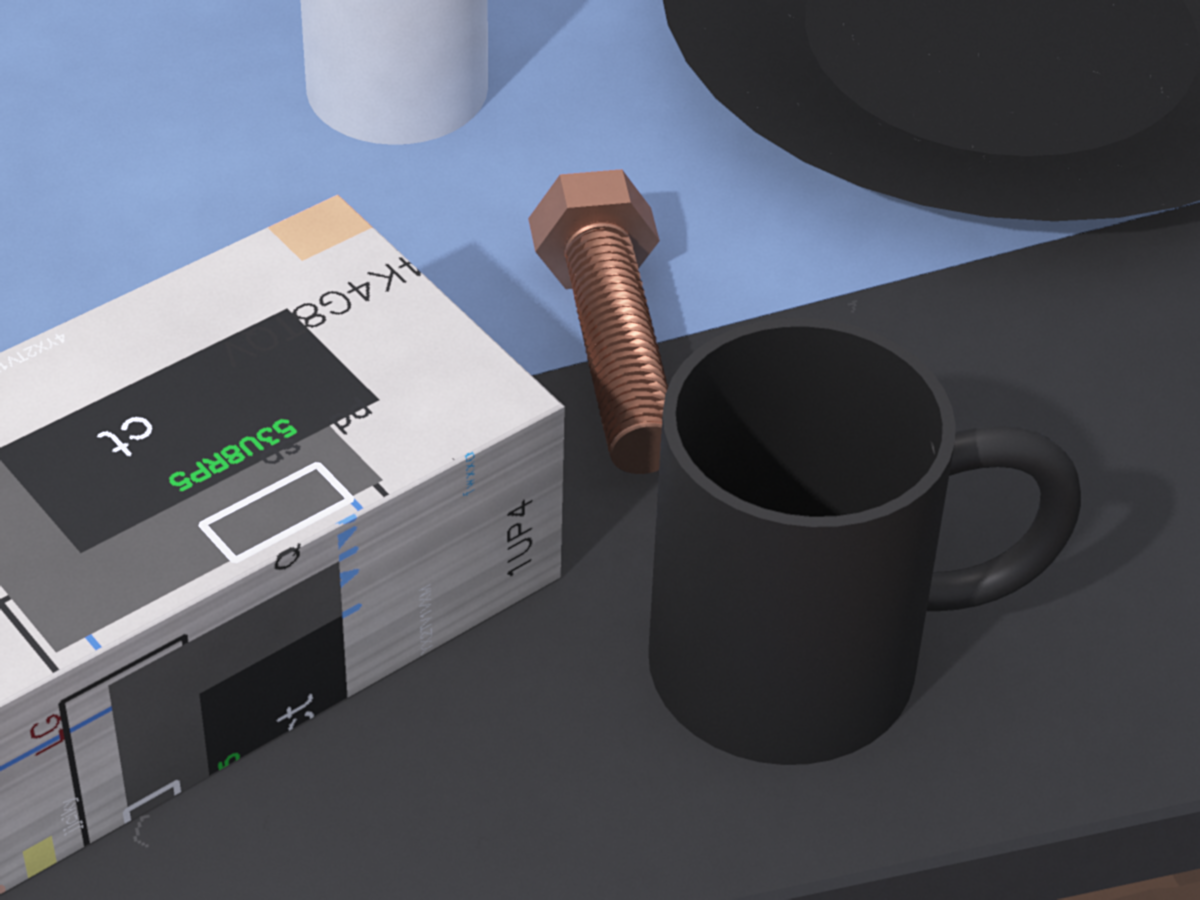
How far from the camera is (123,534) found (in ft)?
2.137

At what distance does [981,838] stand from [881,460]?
0.096 m

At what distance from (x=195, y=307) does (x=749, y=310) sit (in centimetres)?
17.6

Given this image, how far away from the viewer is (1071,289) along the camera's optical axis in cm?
81.4

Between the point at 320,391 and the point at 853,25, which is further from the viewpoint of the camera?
the point at 853,25

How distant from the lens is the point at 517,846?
2.206 feet

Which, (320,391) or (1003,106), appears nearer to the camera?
(320,391)

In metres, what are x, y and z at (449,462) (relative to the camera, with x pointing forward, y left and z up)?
(0.670, 0.036, -0.003)

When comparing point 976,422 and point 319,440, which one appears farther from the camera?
point 976,422

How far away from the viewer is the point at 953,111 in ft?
2.831

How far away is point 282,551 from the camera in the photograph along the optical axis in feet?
2.129

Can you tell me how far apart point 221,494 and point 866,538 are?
0.500 feet

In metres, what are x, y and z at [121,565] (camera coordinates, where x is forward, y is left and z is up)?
(0.645, 0.110, -0.027)

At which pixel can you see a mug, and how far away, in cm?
(818, 593), 64.5 cm

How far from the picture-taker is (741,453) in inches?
27.63

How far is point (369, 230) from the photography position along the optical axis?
72.7cm

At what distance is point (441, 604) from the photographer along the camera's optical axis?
70.3cm

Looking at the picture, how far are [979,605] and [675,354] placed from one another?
13.2 centimetres
